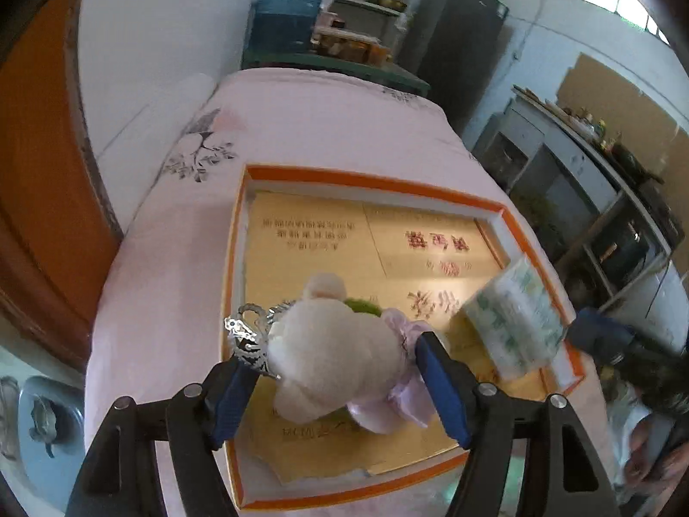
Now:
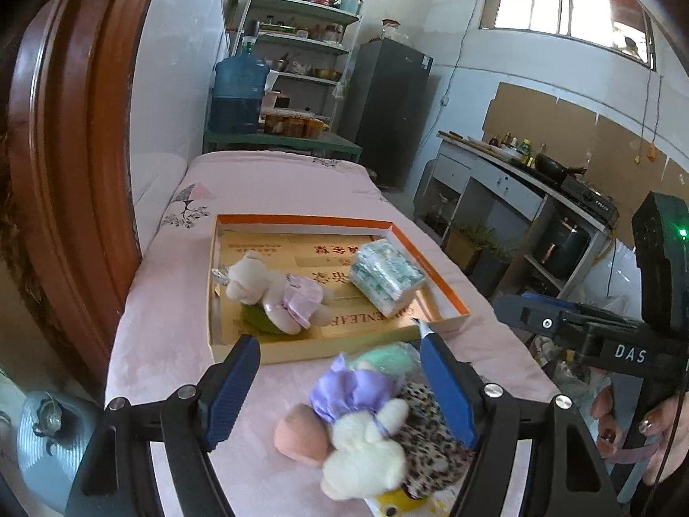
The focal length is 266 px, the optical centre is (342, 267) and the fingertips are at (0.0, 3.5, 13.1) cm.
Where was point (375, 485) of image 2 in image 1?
out of view
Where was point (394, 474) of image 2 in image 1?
out of view
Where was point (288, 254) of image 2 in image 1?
[368, 248]
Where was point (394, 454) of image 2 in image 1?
out of view
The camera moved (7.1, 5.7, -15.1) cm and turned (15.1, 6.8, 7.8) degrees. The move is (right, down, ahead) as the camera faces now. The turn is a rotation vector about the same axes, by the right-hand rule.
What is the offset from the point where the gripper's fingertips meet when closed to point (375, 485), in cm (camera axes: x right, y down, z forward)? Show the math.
In image 1: out of view, so can't triangulate
Estimated depth ≈ 11.5 cm
Right of the camera ≈ 1.9 cm
Down from the camera ≈ 12.8 cm
From the fingertips = (right, down, depth) - fingertips = (1.9, 12.8, 11.5) - (0.0, 3.5, 13.1) = (1.9, 9.3, -1.6) cm
If I closed now, would that point be between the fingertips? no
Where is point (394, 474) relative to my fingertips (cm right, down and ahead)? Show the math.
In image 1: out of view, so can't triangulate
Estimated depth ≈ 11.5 cm
Right of the camera ≈ 3.0 cm
Down from the camera ≈ 11.9 cm
From the fingertips = (right, down, depth) - fingertips = (3.0, 11.9, 11.5) - (0.0, 3.5, 13.1) = (3.0, 8.4, -1.6) cm
If I closed now, would that point be between the fingertips? no
